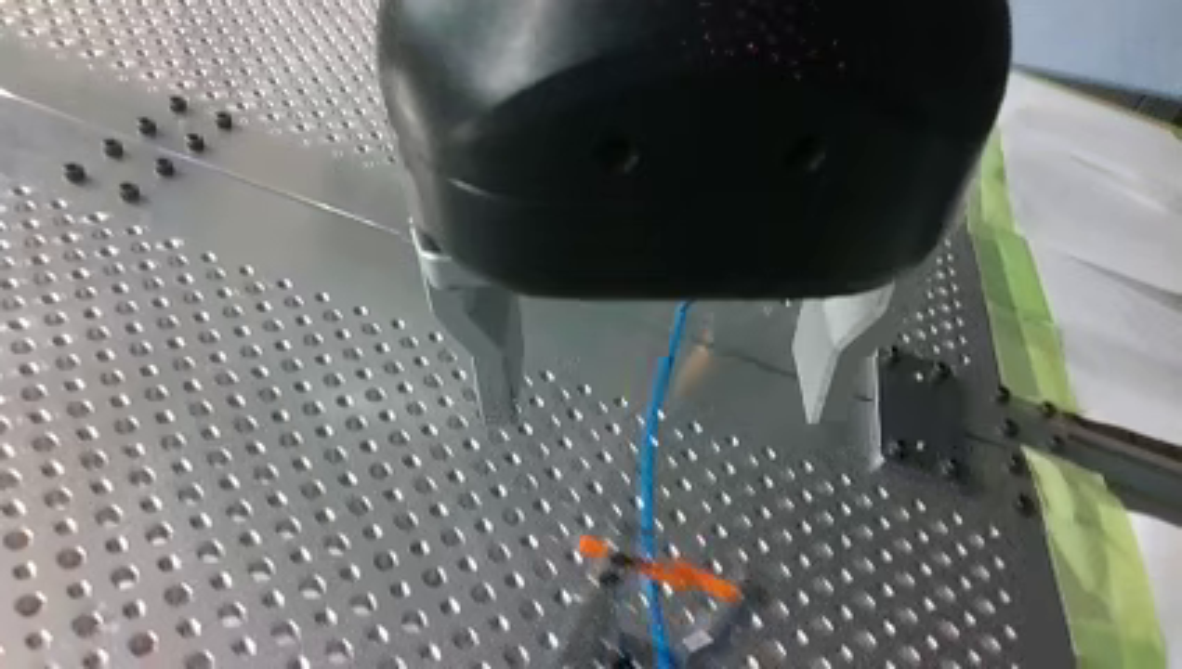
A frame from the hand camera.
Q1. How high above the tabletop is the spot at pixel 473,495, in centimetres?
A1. 0.0 cm

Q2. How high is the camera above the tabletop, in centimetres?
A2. 29.6 cm

